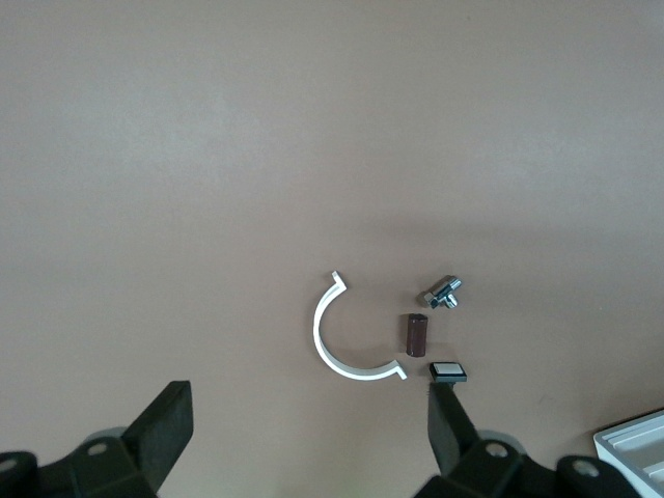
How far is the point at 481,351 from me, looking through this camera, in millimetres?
645mm
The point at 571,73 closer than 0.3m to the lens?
no
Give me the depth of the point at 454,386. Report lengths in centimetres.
65.5cm
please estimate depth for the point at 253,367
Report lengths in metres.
0.634m
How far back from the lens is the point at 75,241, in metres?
0.586m
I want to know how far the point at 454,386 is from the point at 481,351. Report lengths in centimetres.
7.3cm
